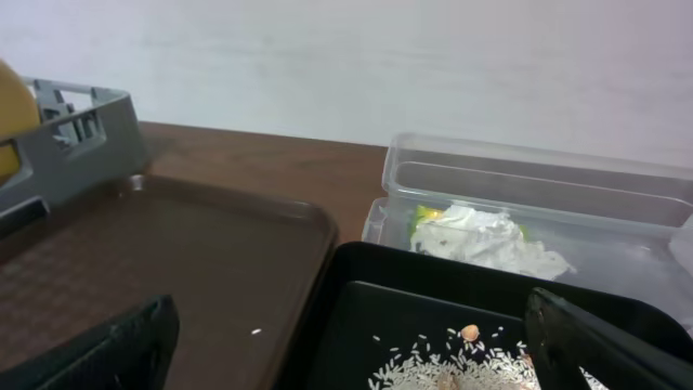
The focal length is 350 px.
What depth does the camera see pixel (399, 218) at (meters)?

That's 0.403 meters.

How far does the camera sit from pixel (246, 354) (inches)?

Its depth is about 10.3 inches.

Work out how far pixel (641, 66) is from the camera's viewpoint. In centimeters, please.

Roughly 50.6 centimeters.

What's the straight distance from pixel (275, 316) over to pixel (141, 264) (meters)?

Looks like 0.147 meters.

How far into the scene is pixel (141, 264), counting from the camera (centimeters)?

Its depth is about 33.5 centimeters.

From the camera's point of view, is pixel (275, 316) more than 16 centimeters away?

Yes.

